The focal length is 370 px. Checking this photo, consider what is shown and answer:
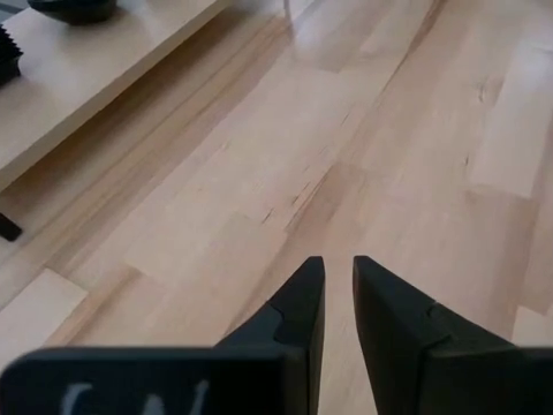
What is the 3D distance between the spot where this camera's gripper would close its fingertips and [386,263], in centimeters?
12.7

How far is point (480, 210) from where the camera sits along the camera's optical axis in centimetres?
23.7

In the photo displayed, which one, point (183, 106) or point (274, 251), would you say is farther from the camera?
point (183, 106)

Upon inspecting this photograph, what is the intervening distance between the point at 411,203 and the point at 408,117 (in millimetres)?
91

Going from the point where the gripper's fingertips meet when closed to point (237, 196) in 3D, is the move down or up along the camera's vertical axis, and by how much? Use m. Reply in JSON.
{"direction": "up", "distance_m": 0.028}

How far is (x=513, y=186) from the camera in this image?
24.5 centimetres

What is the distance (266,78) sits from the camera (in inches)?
14.29

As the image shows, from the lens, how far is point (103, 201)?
11.51 inches

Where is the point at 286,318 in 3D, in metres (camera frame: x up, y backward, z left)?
(-0.020, -0.068, -0.002)

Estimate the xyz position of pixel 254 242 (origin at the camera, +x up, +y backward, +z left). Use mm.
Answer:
(-23, -249, 14)

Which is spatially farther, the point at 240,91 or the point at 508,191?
the point at 240,91

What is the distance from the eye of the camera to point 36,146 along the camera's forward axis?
0.28m

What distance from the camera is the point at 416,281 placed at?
8.45 inches

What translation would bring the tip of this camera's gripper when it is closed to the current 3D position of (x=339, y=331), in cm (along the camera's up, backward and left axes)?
(-4.9, -9.6, -1.6)

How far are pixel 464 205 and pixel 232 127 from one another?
196 mm

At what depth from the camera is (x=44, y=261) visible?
0.871 feet

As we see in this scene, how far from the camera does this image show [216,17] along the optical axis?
45.4 centimetres

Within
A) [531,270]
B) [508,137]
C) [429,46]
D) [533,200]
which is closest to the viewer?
[531,270]

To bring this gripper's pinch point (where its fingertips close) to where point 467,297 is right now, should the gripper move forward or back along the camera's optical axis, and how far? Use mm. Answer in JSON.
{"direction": "forward", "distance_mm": 96}

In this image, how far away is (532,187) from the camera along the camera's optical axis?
0.795 ft

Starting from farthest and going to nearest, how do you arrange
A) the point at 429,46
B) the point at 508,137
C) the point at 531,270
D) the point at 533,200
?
the point at 429,46 → the point at 508,137 → the point at 533,200 → the point at 531,270

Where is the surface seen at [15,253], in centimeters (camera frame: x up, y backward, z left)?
(-3.2, -27.4, 18.2)

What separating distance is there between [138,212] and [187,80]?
0.16 metres

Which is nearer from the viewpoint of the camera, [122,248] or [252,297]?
[252,297]

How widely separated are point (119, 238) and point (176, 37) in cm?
19.7

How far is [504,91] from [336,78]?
14.6cm

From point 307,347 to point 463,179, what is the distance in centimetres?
23.7
